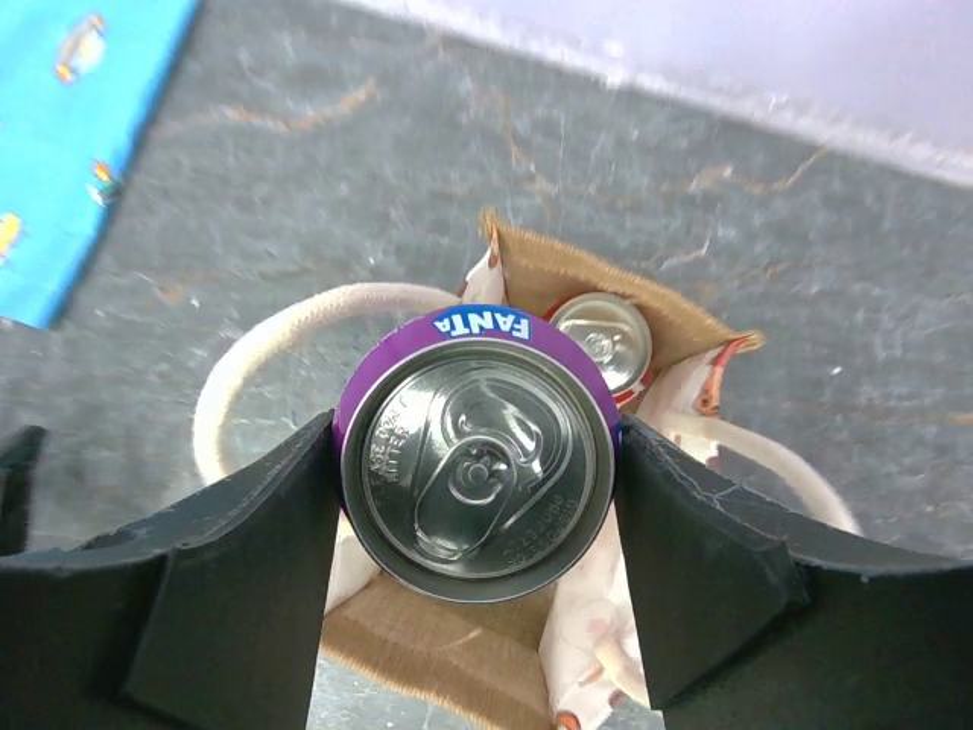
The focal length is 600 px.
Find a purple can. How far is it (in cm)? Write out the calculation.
Position in the image: (478, 418)
Endpoints: (460, 305), (500, 599)
Size in pixels = sqrt((500 - 460)^2 + (599 - 305)^2) = 297 px
Actual size ≈ 6.1 cm
Distance from the camera = focal length * actual size / size in pixels = 600 * 6.1 / 297 = 12.3 cm
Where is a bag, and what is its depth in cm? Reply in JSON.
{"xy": [549, 657], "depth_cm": 29.3}
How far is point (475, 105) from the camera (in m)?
0.447
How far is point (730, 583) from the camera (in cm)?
7.8
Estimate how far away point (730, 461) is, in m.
0.400
